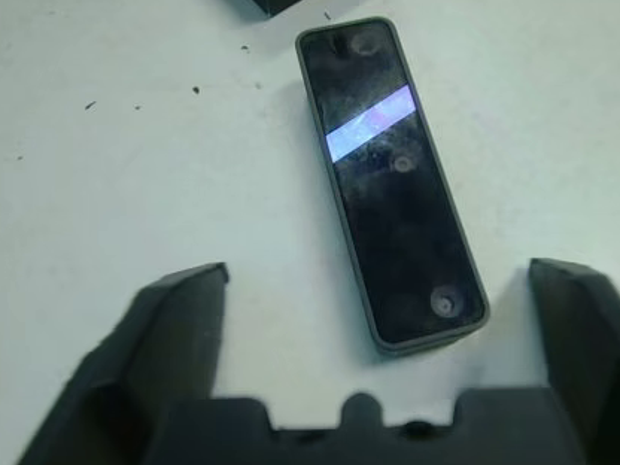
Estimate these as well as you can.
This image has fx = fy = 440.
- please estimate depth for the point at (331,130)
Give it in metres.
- I'd say 0.124 metres.
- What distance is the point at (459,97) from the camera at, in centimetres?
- 14.6 centimetres from the camera.
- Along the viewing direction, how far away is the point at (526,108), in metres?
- Around 0.142 metres.
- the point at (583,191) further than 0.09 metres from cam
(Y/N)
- Y.
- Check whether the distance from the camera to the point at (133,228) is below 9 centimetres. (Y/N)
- N.
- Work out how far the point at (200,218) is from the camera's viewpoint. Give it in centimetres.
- Estimated at 13.7 centimetres.
